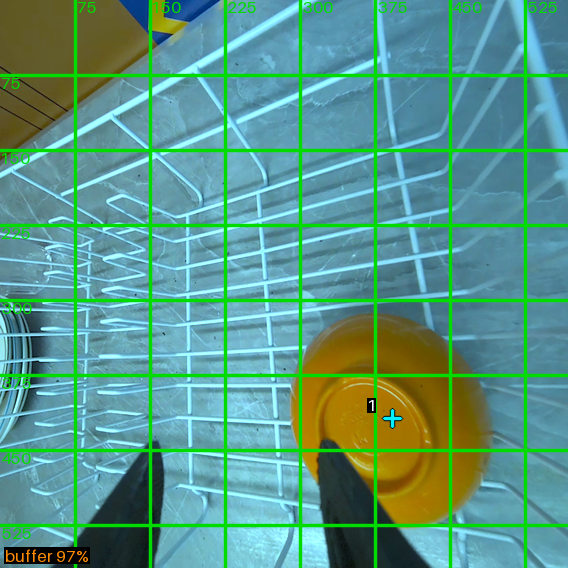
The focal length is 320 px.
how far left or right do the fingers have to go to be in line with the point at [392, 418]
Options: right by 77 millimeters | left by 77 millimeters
right by 77 millimeters
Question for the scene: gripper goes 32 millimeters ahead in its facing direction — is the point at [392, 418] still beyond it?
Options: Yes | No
Yes
